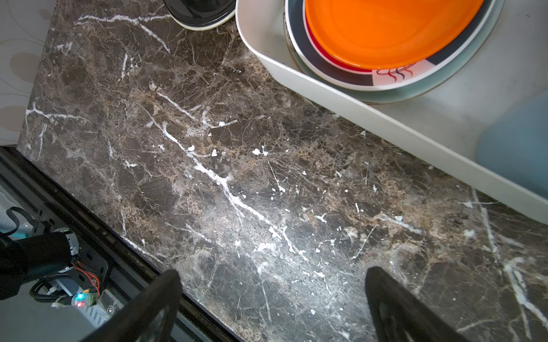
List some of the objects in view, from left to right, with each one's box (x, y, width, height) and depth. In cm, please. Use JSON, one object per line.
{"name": "black and white plate", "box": [285, 0, 216, 91], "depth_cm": 19.6}
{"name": "light green plate", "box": [287, 0, 217, 104], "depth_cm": 17.6}
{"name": "orange plate", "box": [305, 0, 178, 70], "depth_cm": 18.2}

